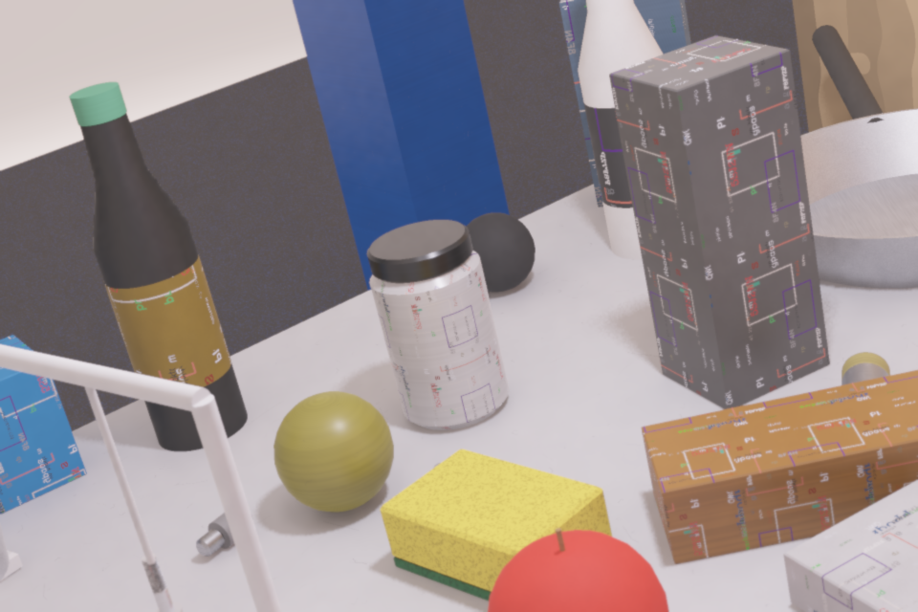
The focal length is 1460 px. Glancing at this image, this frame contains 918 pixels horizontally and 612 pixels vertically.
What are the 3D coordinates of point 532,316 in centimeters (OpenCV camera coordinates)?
(5.0, 0.8, 100.3)

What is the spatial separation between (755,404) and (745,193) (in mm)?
120

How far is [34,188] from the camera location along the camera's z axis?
193.75 inches

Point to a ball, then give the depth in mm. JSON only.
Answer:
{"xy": [502, 250], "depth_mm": 1020}

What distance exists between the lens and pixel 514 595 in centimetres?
60.1

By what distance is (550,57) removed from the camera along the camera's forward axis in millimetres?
5033

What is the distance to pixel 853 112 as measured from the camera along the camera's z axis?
1115 millimetres

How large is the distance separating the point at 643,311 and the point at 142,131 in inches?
180.27

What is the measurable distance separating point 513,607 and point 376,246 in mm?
317

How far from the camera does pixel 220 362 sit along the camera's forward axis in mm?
923

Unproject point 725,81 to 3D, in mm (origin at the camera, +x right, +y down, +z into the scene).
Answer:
(139, -117, 765)

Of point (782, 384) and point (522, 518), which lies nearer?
point (522, 518)

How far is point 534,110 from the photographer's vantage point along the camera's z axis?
449.8 centimetres

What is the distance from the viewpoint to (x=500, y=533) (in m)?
0.694

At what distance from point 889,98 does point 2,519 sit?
32.45 inches

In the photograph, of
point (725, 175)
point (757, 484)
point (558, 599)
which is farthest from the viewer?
point (725, 175)

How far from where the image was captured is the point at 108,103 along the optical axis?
2.811 feet

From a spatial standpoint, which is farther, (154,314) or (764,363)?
(154,314)
